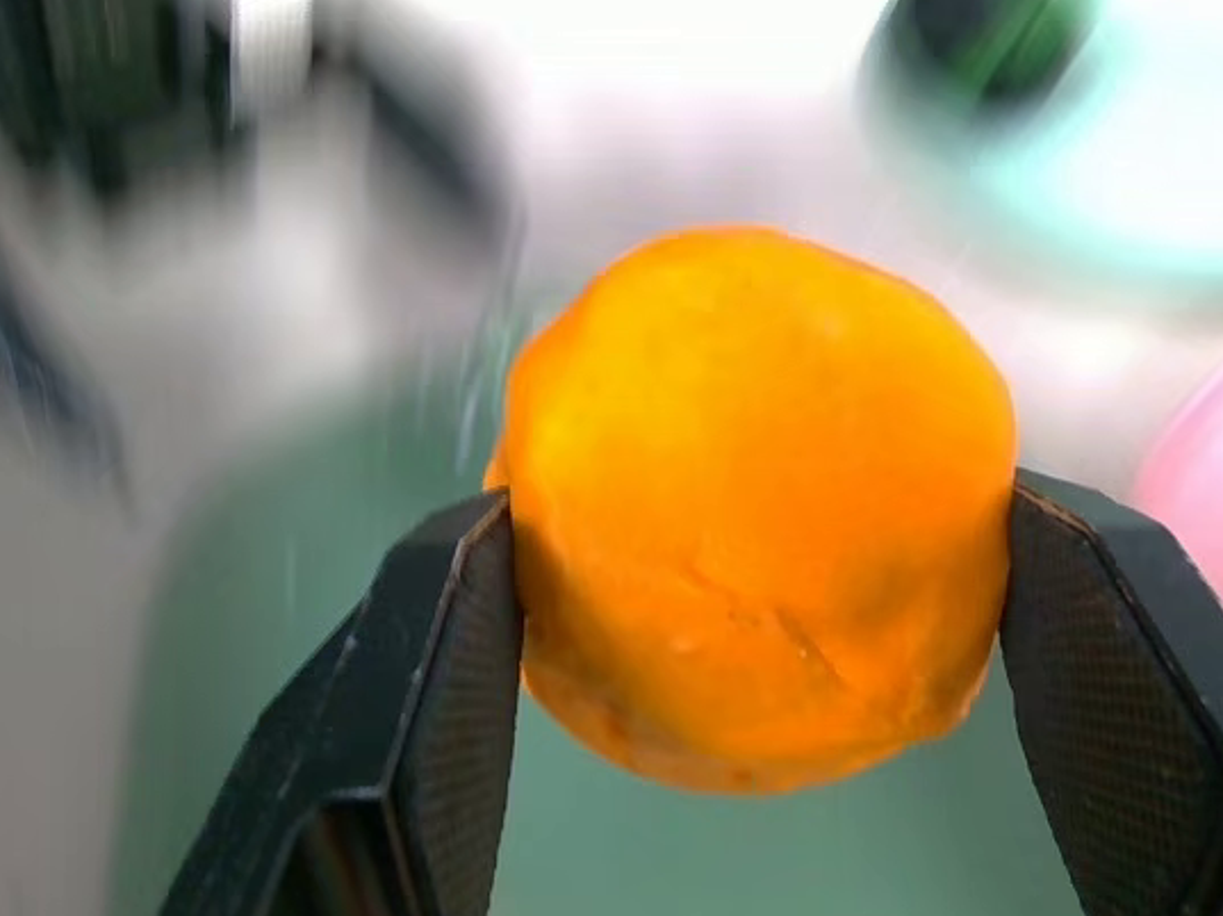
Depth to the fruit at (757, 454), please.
84 mm
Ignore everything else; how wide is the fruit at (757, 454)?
49 mm
